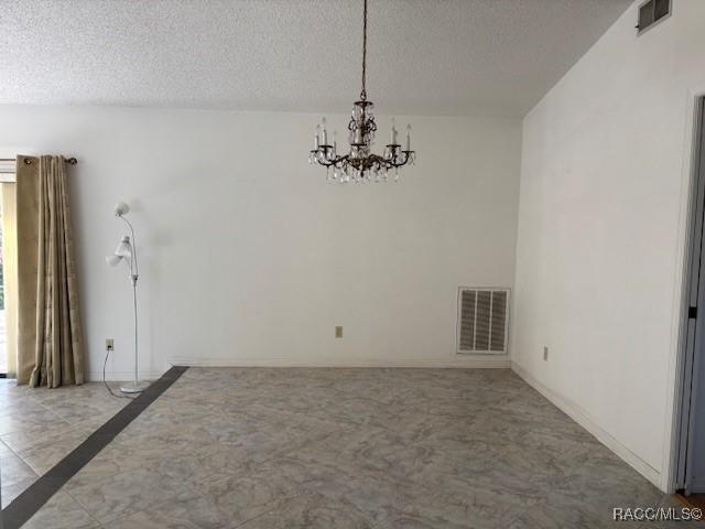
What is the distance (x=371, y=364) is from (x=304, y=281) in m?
1.14

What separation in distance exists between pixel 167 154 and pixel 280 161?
1149 mm

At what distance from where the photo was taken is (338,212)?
463 centimetres

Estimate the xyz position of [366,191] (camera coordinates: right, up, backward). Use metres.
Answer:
(0.14, 0.77, -4.62)

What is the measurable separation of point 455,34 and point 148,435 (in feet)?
11.6

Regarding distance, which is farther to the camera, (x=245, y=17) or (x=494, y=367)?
(x=494, y=367)

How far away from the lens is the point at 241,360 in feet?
15.3

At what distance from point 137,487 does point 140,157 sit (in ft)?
10.7

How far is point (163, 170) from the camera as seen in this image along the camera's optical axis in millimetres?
4539

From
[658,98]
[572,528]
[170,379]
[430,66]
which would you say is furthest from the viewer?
[170,379]

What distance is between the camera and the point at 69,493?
243 centimetres

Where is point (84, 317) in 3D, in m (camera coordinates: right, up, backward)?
(-2.79, -0.55, -4.57)

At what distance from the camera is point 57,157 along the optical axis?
14.2 ft

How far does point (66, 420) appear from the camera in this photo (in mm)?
3635

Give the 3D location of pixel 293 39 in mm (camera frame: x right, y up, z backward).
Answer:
(-420, 1604, -3137)

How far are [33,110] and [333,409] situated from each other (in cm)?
416

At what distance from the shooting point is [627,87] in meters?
2.88

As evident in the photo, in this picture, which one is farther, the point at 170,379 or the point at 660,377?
the point at 170,379

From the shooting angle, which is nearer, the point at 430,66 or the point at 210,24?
the point at 210,24

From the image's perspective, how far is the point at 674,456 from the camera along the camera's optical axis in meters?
2.46

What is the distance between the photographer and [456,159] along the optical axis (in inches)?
183

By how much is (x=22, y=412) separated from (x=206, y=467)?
2228 millimetres

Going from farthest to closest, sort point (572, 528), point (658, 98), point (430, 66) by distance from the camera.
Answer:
point (430, 66) > point (658, 98) > point (572, 528)
